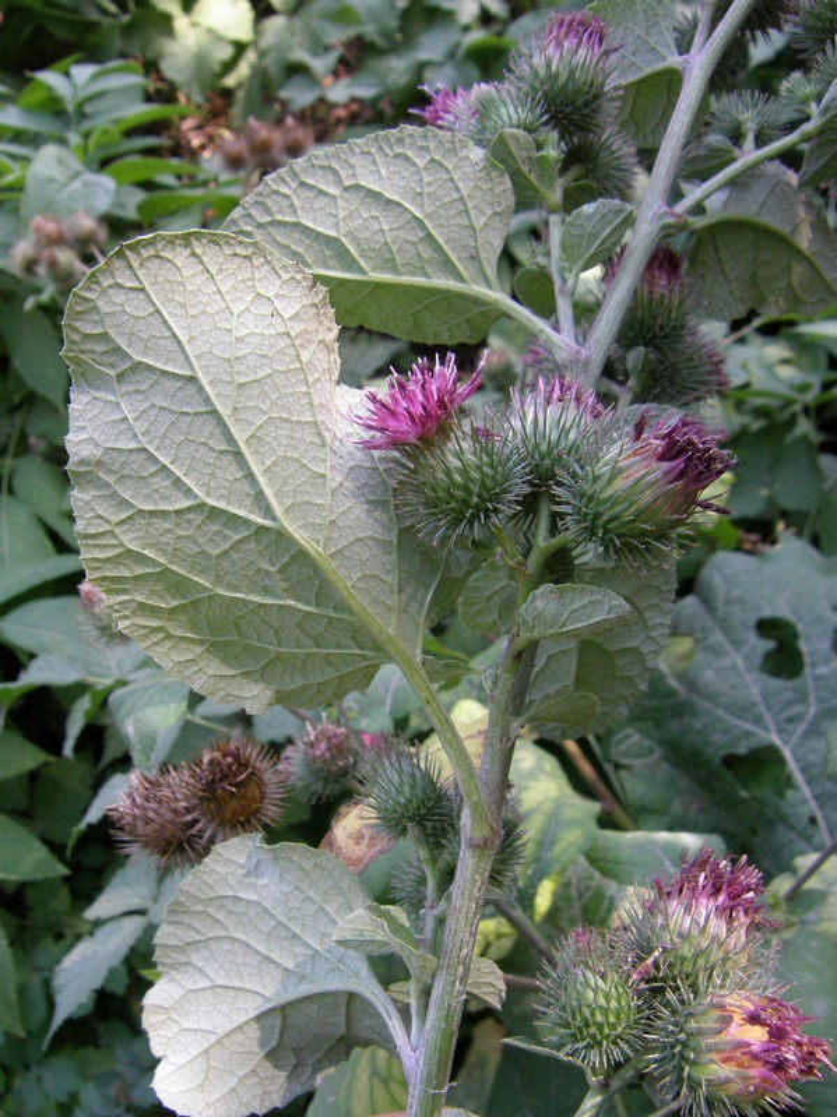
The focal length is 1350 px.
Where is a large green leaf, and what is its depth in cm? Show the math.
Position in the image: (234, 476)
Edge pixels: (137, 242), (322, 703)
Size in the image = √((322 − 137)² + (703 − 242)²) = 497 px
Physical size ≈ 7.7 cm
Depth = focal length × physical size / size in the image = 1350 × 7.7 / 497 = 20.9 cm
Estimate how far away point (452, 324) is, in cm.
24.9
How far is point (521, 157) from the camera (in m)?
0.238
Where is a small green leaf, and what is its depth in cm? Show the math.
Position in the image: (393, 231)
Edge pixels: (256, 189), (496, 264)
Size in the image = √((496 − 256)² + (264 − 189)²) = 251 px
Physical size ≈ 4.4 cm
Depth = focal length × physical size / size in the image = 1350 × 4.4 / 251 = 23.7 cm
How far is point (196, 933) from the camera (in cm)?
22.4
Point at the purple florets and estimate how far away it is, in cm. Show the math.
Position in the image: (414, 404)
Edge pixels: (359, 440), (481, 365)
Size in the image = √((481 − 359)² + (440 − 365)²) = 143 px
Physical size ≈ 2.2 cm
Depth = focal length × physical size / size in the image = 1350 × 2.2 / 143 = 20.8 cm
